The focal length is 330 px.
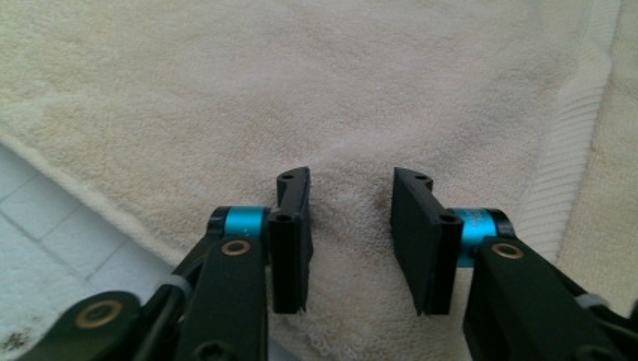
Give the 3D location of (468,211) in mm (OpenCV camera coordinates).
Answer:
(38, 8, 83)

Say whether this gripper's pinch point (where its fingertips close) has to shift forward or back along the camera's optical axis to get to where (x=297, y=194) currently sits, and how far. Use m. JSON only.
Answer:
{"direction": "back", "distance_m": 0.030}

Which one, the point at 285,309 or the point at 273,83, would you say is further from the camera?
the point at 273,83

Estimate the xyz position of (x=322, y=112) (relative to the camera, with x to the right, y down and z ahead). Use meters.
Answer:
(0.001, -0.028, 0.134)

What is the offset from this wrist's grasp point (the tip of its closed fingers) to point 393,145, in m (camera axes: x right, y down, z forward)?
(0.019, -0.021, 0.012)

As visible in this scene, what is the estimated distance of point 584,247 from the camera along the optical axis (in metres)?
0.115

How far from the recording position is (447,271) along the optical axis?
0.240ft

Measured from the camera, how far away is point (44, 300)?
99mm

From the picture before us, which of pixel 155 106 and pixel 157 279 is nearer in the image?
pixel 157 279

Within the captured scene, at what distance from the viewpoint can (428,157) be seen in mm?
120

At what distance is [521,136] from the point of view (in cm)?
14.2

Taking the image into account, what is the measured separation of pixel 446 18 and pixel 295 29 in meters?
0.085

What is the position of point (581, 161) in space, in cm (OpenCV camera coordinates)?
(10.6, -0.8, 13.1)

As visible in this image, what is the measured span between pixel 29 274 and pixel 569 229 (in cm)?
18.4

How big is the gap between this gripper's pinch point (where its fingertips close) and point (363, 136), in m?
0.036

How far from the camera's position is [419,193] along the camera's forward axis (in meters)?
0.085

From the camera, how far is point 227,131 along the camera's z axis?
4.77 inches

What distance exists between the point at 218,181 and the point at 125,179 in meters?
0.040

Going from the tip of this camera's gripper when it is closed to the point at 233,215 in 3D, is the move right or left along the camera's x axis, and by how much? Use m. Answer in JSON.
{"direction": "left", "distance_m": 0.031}

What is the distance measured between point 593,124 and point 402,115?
8.5 centimetres

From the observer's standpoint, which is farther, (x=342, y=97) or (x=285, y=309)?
(x=342, y=97)

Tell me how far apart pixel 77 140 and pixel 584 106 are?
8.60 inches

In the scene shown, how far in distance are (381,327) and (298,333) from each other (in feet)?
0.083

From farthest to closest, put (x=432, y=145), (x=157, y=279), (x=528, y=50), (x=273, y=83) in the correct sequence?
(x=528, y=50) → (x=273, y=83) → (x=432, y=145) → (x=157, y=279)

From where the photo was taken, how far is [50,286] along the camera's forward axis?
0.331 ft

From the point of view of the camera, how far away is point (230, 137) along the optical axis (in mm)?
119

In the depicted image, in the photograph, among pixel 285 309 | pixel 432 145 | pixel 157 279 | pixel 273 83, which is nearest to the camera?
pixel 285 309
